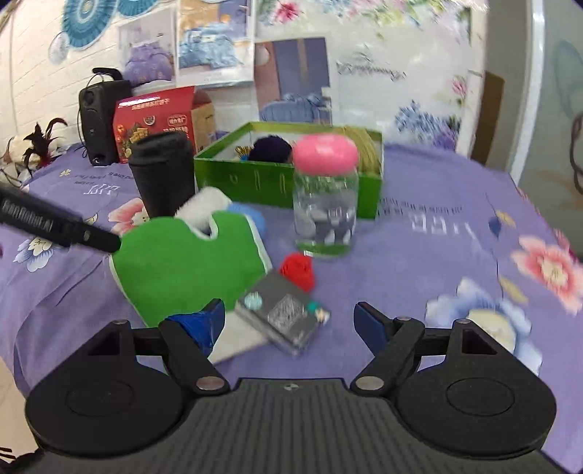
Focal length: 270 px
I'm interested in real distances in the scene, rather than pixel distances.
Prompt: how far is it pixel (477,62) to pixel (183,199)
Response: Around 647 mm, point to point.

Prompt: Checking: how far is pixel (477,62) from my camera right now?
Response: Around 398 mm.

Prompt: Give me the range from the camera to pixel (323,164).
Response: Approximately 236 mm.

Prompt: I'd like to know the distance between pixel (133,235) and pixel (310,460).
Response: Straight line: 280 mm.

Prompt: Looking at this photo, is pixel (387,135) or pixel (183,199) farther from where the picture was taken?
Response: Pixel (387,135), by depth.

